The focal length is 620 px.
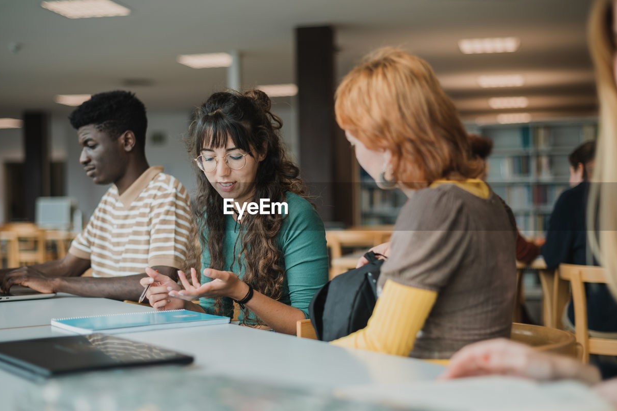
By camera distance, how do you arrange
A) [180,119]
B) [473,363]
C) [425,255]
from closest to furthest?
[473,363] < [425,255] < [180,119]

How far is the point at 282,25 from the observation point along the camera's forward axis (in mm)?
6048

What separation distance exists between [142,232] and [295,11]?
155 inches

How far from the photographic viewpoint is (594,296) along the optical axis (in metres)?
2.46

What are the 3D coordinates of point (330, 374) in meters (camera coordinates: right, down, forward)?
(0.03, 0.24, 0.89)

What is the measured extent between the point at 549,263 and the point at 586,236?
0.23 meters

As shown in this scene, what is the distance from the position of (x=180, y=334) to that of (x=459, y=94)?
29.5ft

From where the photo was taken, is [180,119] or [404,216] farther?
[180,119]

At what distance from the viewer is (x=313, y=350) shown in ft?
3.47

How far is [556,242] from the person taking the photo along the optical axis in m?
3.13

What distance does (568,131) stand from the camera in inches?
308

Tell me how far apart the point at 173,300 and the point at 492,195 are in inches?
36.5

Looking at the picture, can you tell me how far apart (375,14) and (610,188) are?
511 centimetres

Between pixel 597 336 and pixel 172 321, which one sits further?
pixel 597 336

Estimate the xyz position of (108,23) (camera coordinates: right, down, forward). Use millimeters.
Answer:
(-1875, -1711, 5808)

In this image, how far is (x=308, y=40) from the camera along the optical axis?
606 cm

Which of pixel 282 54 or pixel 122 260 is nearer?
pixel 122 260

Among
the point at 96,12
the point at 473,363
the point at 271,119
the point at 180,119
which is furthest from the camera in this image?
the point at 180,119

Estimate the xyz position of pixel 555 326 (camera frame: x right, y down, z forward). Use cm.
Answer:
(120, 58, 300)

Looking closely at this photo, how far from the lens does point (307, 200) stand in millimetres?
1904

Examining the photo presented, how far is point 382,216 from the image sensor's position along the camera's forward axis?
8.89m

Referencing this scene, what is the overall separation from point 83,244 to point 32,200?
9.46 m

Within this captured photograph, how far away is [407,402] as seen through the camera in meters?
0.61
